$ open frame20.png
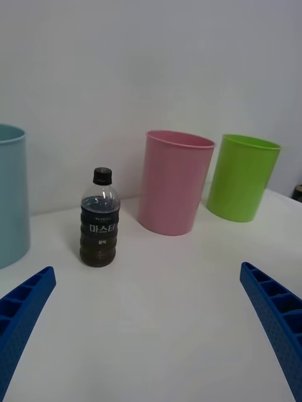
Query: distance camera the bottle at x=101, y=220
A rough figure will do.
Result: 42 centimetres
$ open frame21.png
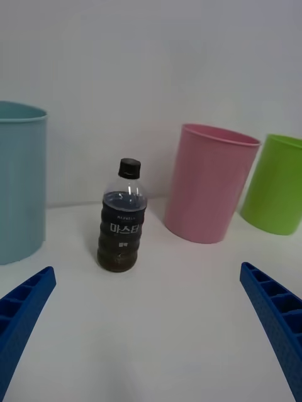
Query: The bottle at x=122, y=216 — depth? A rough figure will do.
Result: 36 centimetres
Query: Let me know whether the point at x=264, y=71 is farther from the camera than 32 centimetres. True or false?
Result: true
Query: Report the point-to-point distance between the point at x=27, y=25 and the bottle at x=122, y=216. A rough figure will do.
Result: 35 centimetres
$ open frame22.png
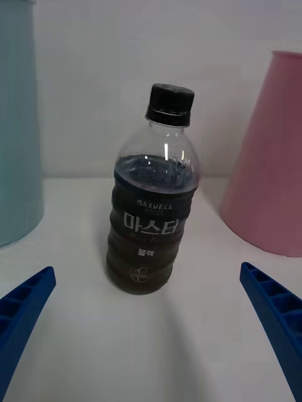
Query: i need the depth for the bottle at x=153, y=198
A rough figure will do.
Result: 17 centimetres
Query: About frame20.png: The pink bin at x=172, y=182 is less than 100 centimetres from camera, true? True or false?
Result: true
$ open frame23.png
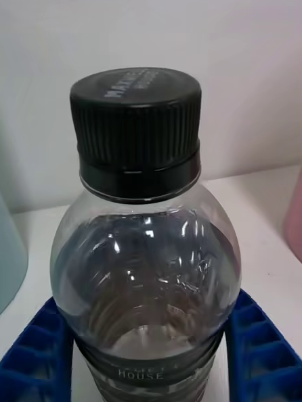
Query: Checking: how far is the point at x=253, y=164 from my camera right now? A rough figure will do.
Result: 37 centimetres
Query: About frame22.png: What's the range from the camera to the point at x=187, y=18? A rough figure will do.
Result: 33 centimetres
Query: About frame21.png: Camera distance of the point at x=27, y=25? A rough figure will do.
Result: 40 centimetres
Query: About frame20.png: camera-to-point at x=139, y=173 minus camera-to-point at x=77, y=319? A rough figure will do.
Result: 39 centimetres
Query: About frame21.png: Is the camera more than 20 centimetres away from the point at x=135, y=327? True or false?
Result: true
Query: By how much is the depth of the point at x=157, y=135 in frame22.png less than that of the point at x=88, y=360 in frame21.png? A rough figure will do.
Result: 10 centimetres
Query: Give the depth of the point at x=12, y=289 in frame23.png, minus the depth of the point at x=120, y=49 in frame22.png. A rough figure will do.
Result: -11 centimetres
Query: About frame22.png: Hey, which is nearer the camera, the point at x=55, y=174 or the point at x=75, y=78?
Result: the point at x=75, y=78
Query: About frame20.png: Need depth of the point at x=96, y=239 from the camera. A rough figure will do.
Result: 43 centimetres
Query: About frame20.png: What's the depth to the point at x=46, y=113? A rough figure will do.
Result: 52 centimetres
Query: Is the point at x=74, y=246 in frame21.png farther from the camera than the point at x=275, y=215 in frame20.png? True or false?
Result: false
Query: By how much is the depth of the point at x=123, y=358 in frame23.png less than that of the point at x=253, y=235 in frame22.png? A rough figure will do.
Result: 25 centimetres
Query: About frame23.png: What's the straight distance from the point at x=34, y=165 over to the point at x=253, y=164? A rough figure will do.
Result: 28 centimetres
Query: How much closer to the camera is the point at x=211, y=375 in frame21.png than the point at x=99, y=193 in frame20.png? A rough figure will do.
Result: 14 centimetres
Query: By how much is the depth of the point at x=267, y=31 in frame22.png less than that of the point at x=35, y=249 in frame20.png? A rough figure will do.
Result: 12 centimetres
